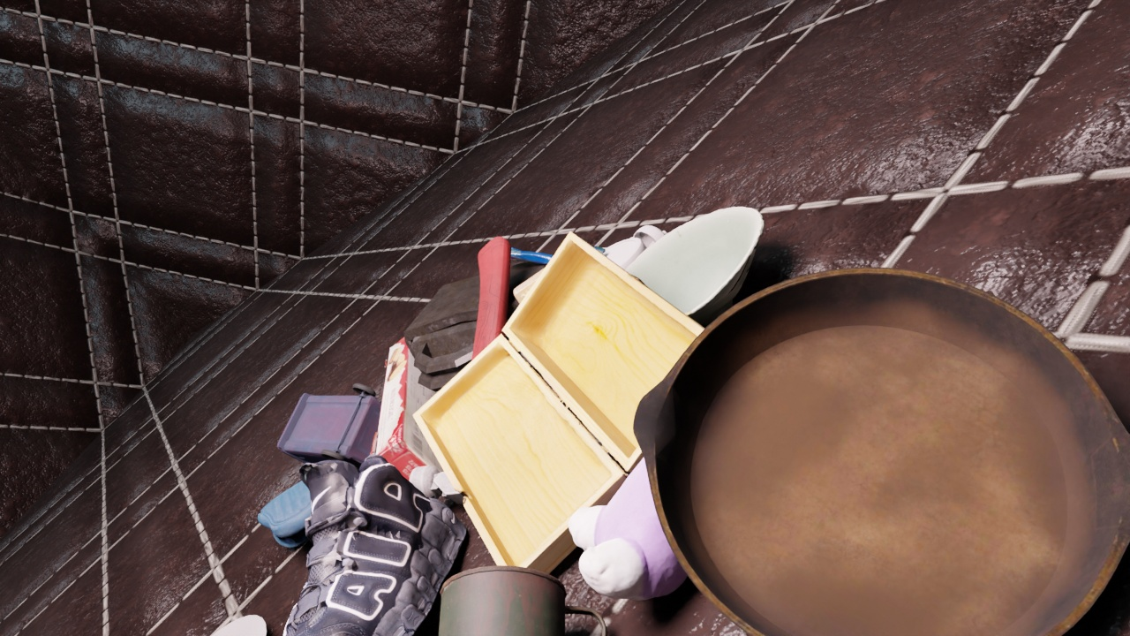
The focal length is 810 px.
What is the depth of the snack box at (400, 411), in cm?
98.7
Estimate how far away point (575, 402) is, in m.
0.676
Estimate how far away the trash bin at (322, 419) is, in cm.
103.0
